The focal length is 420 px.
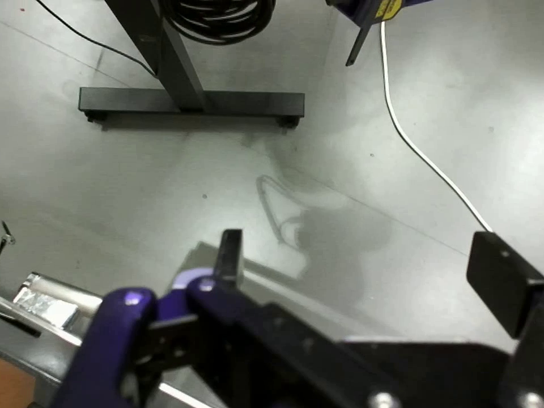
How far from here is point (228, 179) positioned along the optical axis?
1141 mm

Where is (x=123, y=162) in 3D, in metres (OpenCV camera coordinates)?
(-0.396, -0.111, 1.122)

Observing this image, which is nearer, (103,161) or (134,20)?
(134,20)

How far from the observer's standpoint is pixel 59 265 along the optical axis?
110.2 cm

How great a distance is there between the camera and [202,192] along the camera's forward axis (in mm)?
1134

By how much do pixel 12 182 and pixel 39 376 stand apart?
2.986 ft

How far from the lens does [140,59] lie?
3.735ft

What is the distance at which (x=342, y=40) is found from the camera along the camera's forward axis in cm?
118.0

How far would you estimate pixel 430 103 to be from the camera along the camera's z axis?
3.853 ft

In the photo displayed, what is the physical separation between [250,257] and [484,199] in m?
0.674

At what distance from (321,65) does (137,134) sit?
21.37 inches

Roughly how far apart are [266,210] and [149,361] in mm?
1033

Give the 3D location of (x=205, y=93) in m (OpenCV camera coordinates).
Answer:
(-0.168, -0.279, 1.057)

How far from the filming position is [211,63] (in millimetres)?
1169

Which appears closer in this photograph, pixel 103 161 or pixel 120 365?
pixel 120 365

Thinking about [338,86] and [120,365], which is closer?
[120,365]

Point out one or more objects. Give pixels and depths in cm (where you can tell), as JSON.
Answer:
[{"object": "small yellow label", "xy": [389, 8]}, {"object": "pale grey floor", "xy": [173, 170], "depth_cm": 113.0}, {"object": "purple clamp", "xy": [359, 10]}]

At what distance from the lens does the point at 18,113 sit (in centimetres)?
111.9
